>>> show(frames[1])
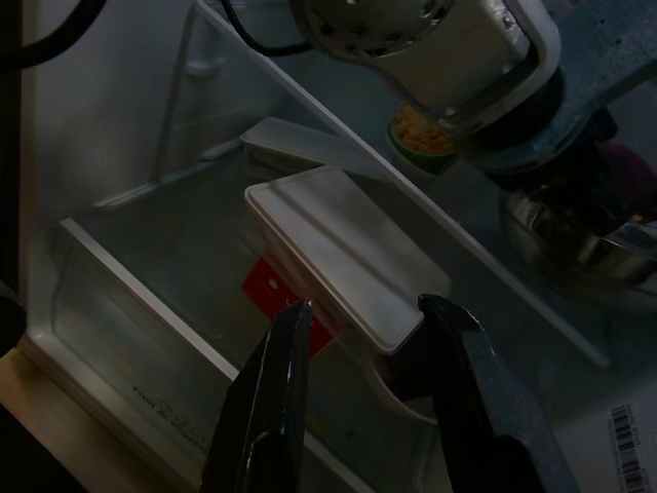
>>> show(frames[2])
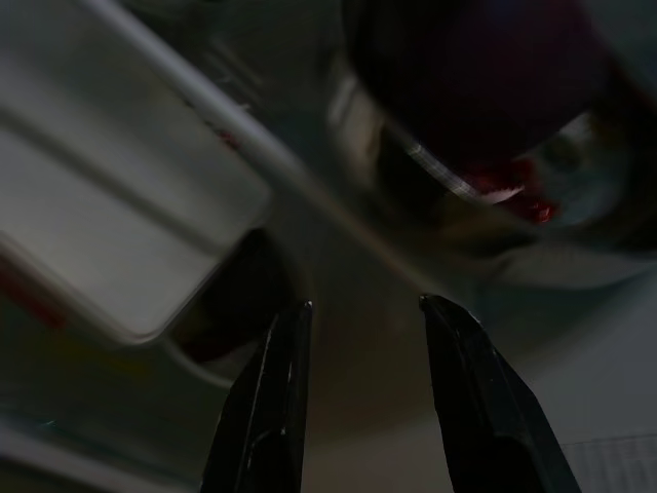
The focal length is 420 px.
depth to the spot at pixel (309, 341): 9 centimeters
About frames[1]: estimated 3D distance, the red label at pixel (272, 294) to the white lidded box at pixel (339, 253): 8 centimeters
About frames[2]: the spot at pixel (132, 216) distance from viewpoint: 21 centimeters
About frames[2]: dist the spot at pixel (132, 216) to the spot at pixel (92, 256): 3 centimeters
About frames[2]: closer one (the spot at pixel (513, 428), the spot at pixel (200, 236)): the spot at pixel (513, 428)
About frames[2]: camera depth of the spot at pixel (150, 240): 22 centimeters
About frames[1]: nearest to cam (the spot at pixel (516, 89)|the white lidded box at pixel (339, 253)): the spot at pixel (516, 89)
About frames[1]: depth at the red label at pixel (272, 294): 41 centimeters
